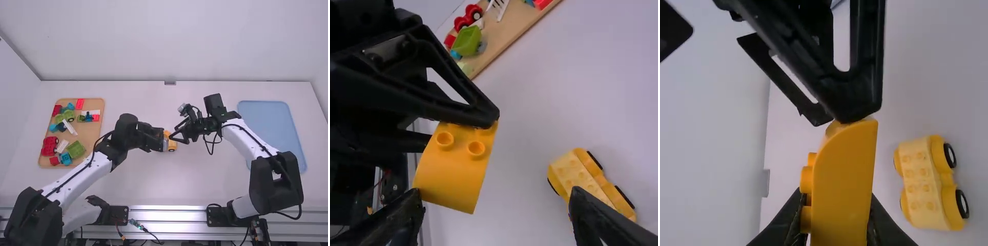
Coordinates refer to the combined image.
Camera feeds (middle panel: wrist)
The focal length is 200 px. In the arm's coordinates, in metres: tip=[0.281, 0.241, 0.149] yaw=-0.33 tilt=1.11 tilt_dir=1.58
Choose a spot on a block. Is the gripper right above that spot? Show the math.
Block: at (455, 161)
Where the gripper would land: (587, 226)
Error right in the picture ≈ -0.011 m
Error up in the picture ≈ 0.015 m
Picture right, in the arm's axes = (cos(yaw), sin(yaw)) = (cos(-0.33), sin(-0.33)) = (0.946, -0.324)
Picture up, in the arm's axes = (-sin(yaw), cos(yaw)) = (0.324, 0.946)
Move = error right × picture right + error up × picture up = -0.011 × (0.946, -0.324) + 0.015 × (0.324, 0.946) = (-0.006, 0.018) m
New position = tip + move = (0.281, 0.241) + (-0.006, 0.018) = (0.275, 0.259) m
Length of the move = √((-0.006)² + 0.018²) = 0.019 m
Lined up (within 0.02 m)? 0.019 < 0.02, so yes
